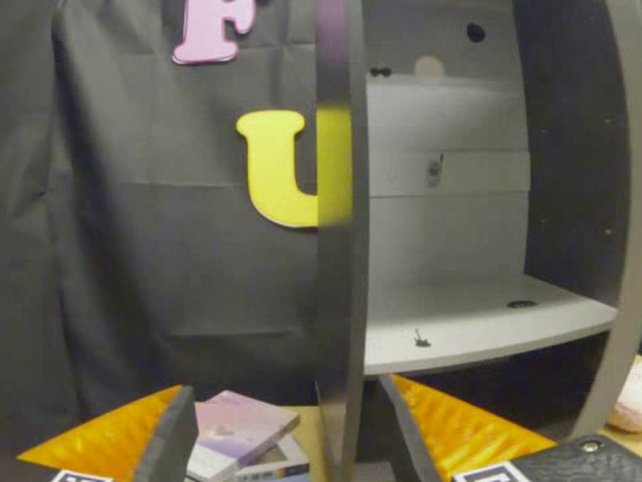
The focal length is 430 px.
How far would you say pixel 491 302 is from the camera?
62.3 cm

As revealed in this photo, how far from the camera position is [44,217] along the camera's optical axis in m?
0.931

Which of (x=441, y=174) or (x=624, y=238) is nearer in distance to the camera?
(x=624, y=238)

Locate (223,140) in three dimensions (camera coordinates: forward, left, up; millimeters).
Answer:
(1046, 252, 293)

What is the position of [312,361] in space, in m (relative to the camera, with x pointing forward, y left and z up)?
(1.101, 0.016, -0.370)

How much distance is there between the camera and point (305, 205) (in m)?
1.076

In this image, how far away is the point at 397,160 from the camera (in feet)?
2.312

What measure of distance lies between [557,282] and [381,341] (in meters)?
0.376

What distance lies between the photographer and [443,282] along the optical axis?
752 millimetres

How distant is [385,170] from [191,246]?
575 millimetres

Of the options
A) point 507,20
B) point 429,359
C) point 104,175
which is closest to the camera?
point 429,359

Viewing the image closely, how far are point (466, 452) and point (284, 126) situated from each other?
3.397ft

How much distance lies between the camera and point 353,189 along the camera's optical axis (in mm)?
394

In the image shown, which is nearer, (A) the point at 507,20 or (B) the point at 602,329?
(B) the point at 602,329

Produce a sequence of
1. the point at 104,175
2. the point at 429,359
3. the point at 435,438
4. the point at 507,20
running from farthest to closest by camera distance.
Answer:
the point at 104,175 > the point at 507,20 > the point at 429,359 > the point at 435,438

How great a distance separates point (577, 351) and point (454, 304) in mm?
229

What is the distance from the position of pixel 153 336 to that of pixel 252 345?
26.5 centimetres

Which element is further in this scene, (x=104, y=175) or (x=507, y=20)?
(x=104, y=175)

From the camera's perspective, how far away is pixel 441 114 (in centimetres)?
70.4

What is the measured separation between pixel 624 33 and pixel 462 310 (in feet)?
1.627

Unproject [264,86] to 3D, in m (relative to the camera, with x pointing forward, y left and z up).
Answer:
(1.055, 0.147, 0.464)

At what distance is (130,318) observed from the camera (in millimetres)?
1035

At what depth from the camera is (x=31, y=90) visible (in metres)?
0.862
